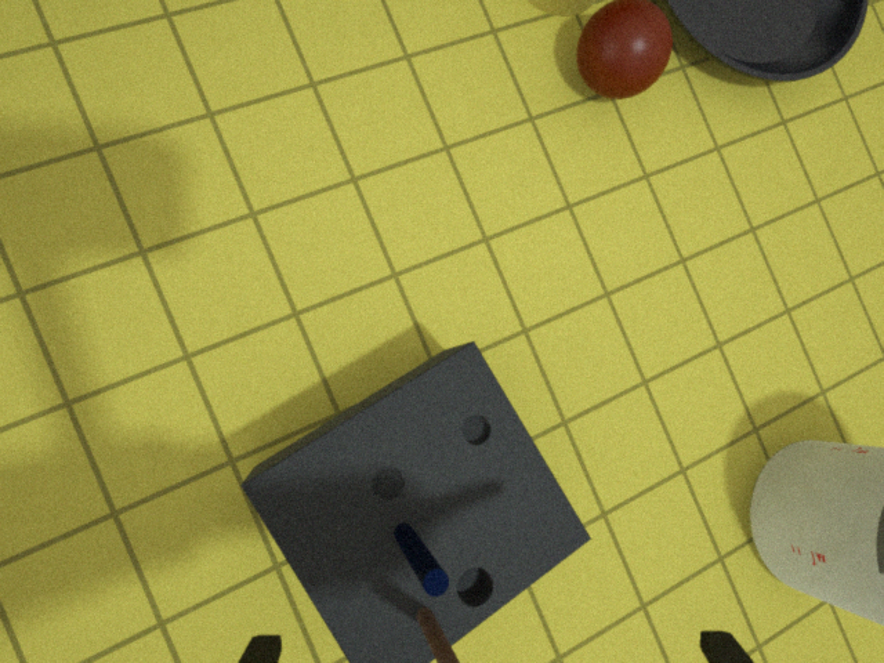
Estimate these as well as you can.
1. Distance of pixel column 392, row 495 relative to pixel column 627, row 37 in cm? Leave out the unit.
21.4
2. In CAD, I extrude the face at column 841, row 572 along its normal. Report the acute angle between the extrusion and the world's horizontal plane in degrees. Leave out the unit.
0
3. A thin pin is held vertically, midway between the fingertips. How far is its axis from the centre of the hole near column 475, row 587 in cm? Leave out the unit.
2.4
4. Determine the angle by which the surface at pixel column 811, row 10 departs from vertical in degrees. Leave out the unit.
89
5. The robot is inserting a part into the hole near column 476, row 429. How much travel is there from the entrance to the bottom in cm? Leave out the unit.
0.5
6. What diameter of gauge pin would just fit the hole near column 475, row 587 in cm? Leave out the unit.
1.3
